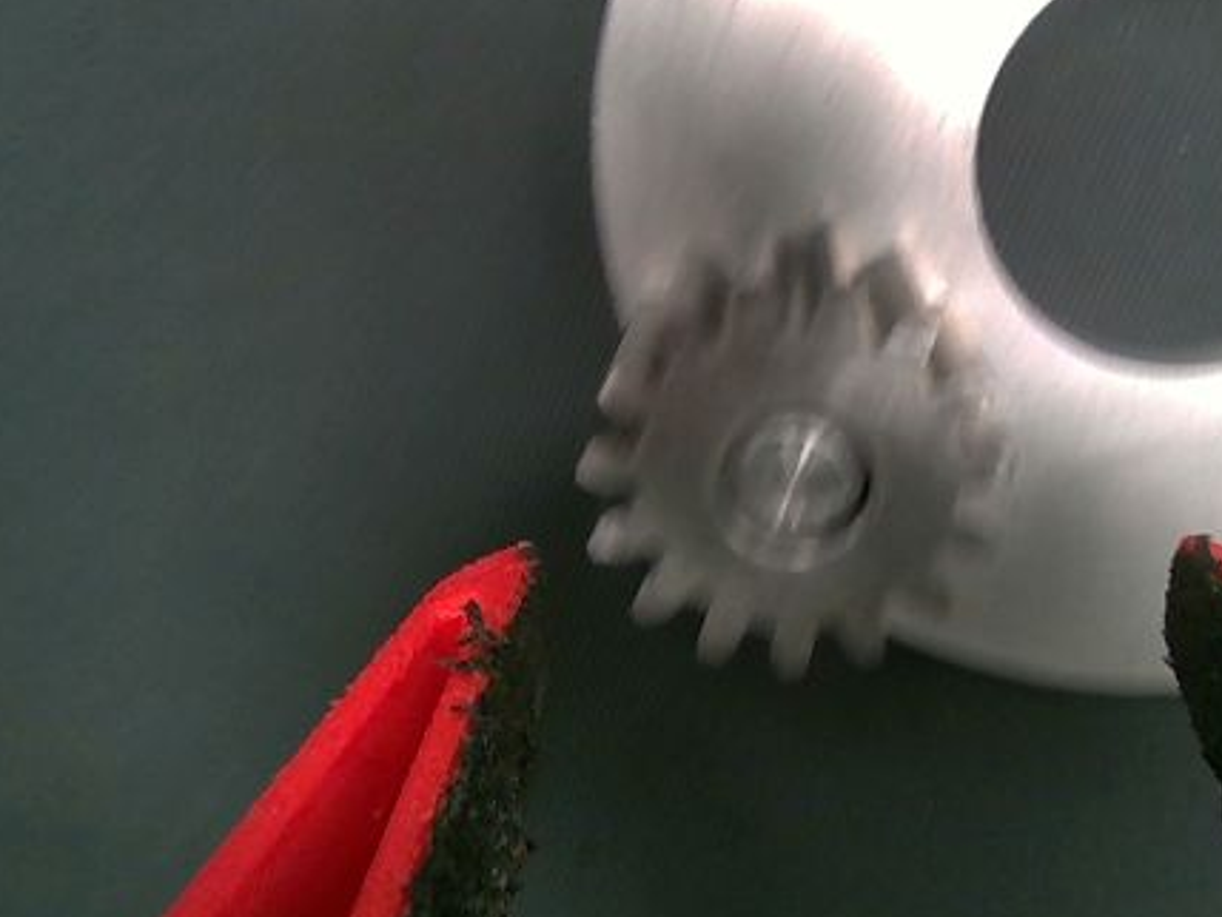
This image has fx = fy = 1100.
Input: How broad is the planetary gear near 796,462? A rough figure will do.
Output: To fit around the planetary gear near 796,462, the fingers should spread 4 cm.
